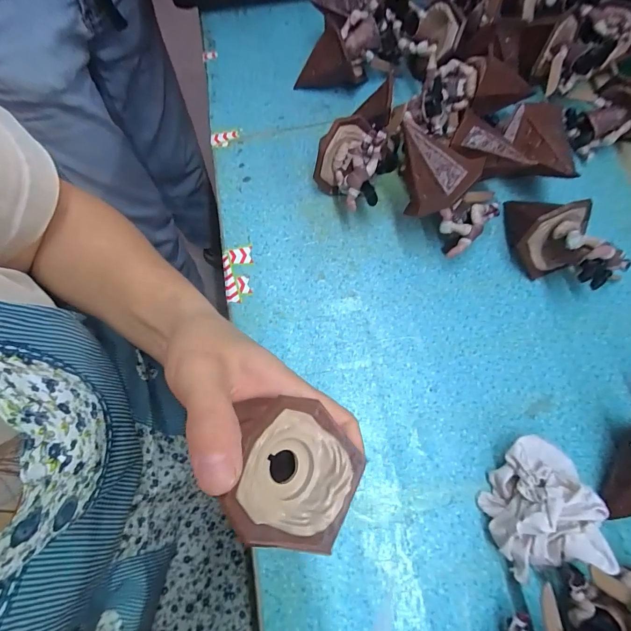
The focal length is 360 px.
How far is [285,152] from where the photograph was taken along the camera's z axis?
1.182ft

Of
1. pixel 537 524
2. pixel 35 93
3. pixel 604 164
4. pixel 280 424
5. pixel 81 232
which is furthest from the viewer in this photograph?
pixel 35 93

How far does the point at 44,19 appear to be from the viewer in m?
0.393

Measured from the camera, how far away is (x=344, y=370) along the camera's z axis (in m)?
0.283

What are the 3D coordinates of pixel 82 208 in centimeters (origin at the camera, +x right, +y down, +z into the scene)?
(-18.6, -8.5, 28.7)

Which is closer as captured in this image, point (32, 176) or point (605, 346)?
point (32, 176)

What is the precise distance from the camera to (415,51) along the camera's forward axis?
0.361 m

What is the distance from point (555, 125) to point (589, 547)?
31.4cm

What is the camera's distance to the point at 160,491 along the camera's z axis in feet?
1.099

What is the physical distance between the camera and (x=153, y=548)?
340 millimetres

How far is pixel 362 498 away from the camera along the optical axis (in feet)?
0.818

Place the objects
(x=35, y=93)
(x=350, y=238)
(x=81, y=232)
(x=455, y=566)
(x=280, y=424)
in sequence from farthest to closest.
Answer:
(x=35, y=93) → (x=350, y=238) → (x=81, y=232) → (x=455, y=566) → (x=280, y=424)

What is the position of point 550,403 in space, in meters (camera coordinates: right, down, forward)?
(0.179, 0.067, 0.274)

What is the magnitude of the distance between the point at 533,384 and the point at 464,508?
108mm

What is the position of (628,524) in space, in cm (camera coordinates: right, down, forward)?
(21.2, 14.1, 24.4)

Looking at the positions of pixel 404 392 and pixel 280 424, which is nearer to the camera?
pixel 280 424

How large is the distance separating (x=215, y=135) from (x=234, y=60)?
0.405 feet

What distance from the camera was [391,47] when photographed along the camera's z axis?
1.233 feet

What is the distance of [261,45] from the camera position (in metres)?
0.431

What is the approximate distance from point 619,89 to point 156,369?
544 millimetres

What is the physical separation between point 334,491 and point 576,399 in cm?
21.9

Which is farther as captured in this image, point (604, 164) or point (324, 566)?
point (604, 164)

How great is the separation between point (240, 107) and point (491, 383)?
0.365 m
